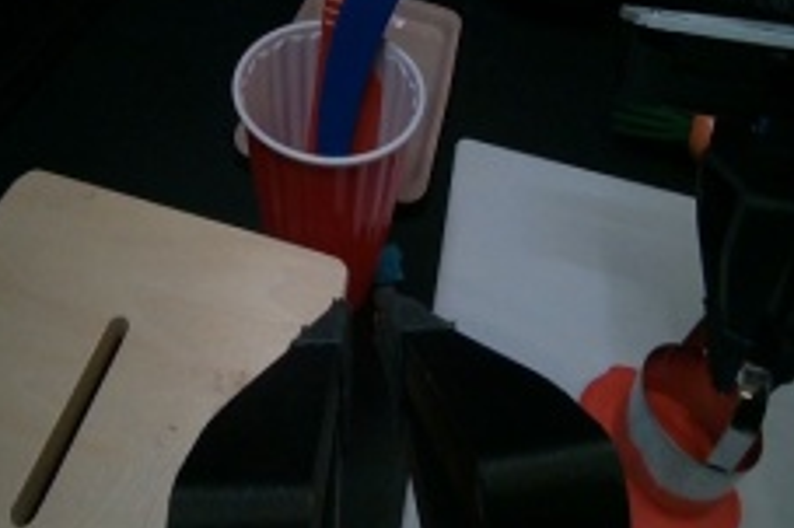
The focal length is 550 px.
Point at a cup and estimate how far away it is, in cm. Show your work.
Position in the image: (341, 208)
Edge pixels: (248, 138), (399, 181)
Span in pixels = sqrt((399 - 248)^2 + (181 - 138)^2) = 157 px
Physical span ≈ 7.5 cm
Distance = focal length * physical span / span in pixels = 550 * 7.5 / 157 = 26.3 cm
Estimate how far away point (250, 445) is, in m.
0.080
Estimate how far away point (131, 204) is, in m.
0.224
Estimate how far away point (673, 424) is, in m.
0.242
